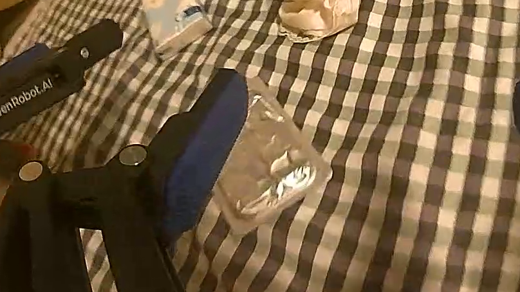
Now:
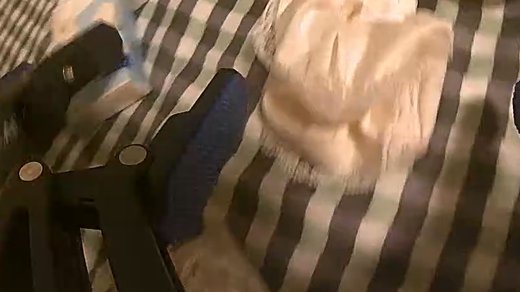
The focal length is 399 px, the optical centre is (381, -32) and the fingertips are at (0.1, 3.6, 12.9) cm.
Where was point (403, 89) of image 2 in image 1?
out of view
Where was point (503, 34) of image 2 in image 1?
out of view
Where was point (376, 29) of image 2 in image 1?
out of view
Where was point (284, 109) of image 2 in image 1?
[289, 9]
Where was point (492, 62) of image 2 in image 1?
out of view
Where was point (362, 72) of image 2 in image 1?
out of view
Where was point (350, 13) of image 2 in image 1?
out of view
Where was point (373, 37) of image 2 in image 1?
out of view
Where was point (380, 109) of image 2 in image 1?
out of view
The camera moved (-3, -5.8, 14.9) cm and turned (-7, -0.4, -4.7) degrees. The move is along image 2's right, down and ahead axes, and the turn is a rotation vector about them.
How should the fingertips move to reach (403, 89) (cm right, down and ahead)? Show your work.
Same point in image 1: out of view, so can't triangulate
Estimated depth ≈ 10.9 cm
Right of the camera = (x - centre x) * depth / focal length = (403 - 381) * 10.9 / 399 = 0.6 cm
Down from the camera = (y - centre y) * depth / focal length = (89 - (-32)) * 10.9 / 399 = 3.3 cm
From the fingertips = (right, down, depth) - fingertips = (0.6, 3.3, 10.9) - (0.1, 3.6, 12.9) = (0.5, -0.3, -2.0) cm
Is that point where the fingertips would close? yes
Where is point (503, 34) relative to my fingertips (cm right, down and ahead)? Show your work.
Same point in image 1: out of view, so can't triangulate
Estimated depth ≈ 14.4 cm
Right of the camera ≈ 4.6 cm
Down from the camera ≈ 2.5 cm
From the fingertips = (right, down, depth) - fingertips = (4.6, 2.5, 14.4) - (0.1, 3.6, 12.9) = (4.5, -1.1, 1.5) cm
Is that point where the fingertips would close? no
